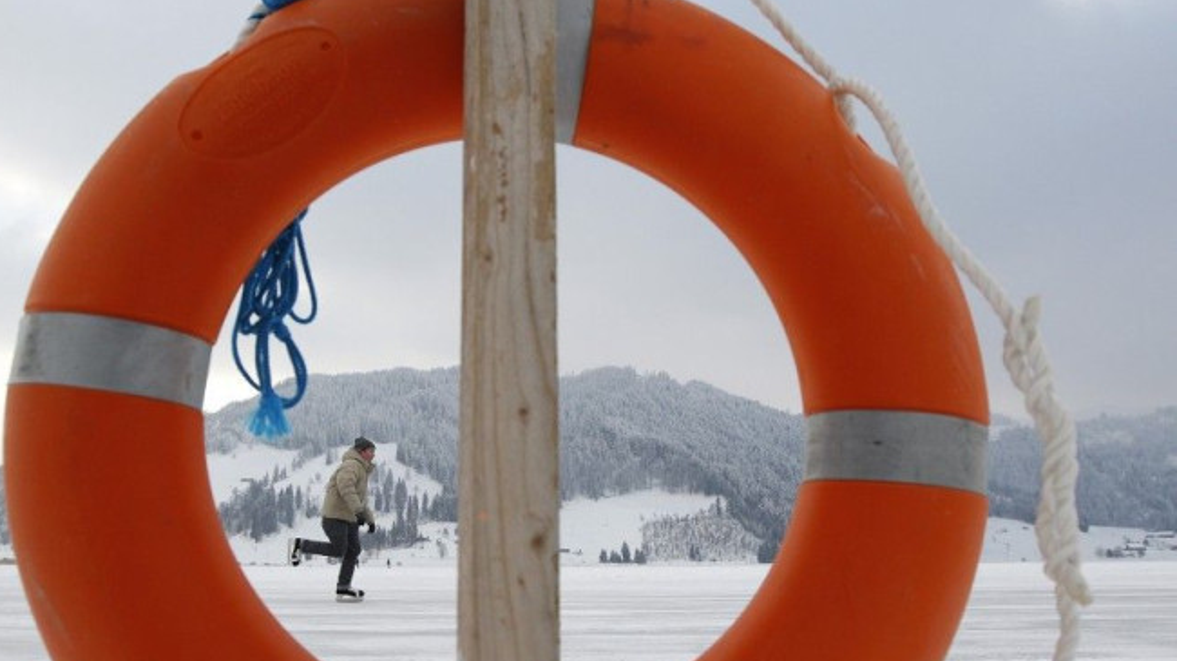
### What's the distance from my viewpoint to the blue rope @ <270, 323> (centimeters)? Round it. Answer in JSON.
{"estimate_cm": 102}

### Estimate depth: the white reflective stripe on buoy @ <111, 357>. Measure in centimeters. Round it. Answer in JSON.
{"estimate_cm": 78}

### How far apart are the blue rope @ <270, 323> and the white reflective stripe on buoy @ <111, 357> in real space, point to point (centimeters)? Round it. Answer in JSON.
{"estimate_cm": 25}

